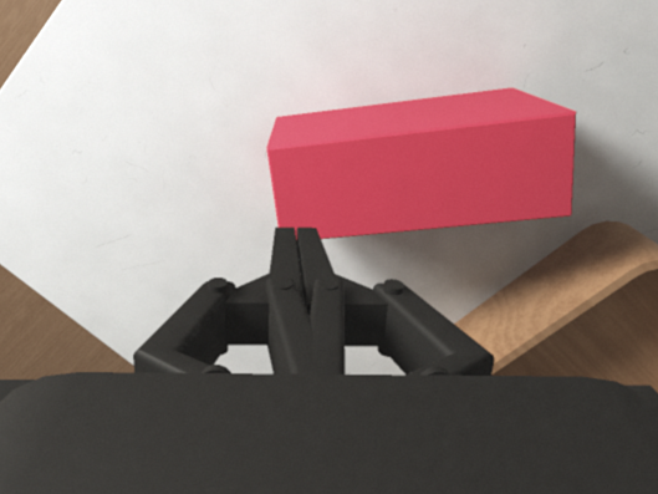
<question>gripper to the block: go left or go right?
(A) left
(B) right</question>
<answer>B</answer>
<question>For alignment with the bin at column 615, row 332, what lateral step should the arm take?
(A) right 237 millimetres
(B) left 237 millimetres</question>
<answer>A</answer>
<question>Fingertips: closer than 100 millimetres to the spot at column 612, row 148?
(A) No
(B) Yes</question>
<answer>A</answer>
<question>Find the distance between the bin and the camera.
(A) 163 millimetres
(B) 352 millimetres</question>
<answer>B</answer>
